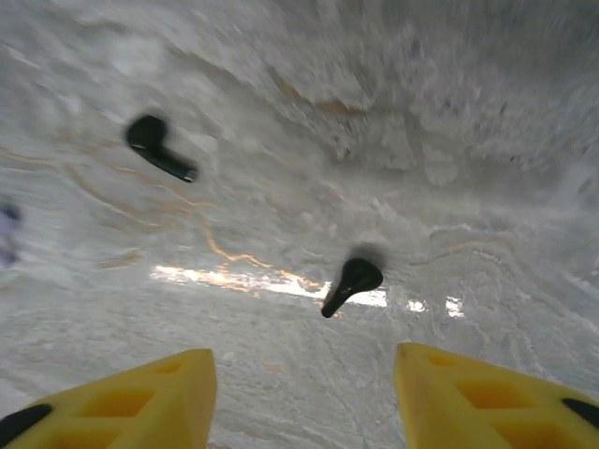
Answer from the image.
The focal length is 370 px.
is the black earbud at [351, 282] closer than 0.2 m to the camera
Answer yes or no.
Yes
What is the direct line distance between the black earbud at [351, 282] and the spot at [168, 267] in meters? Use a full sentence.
The distance of the black earbud at [351, 282] from the spot at [168, 267] is about 0.09 m.
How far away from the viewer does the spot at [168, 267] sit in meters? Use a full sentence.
The distance between the camera and the spot at [168, 267] comes out to 0.17 m.
